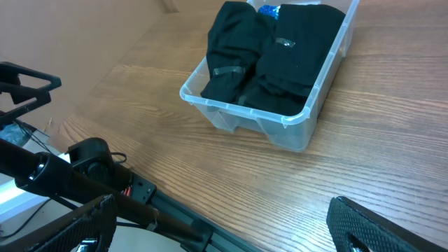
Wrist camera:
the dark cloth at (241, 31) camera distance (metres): 0.477
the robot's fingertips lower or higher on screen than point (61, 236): higher
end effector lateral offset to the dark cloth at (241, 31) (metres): 0.039 right
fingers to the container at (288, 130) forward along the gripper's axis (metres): 0.277
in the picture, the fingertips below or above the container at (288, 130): below
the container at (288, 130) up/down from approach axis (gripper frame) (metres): 0.098 down
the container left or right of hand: right
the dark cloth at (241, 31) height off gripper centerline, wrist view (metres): 0.053 up
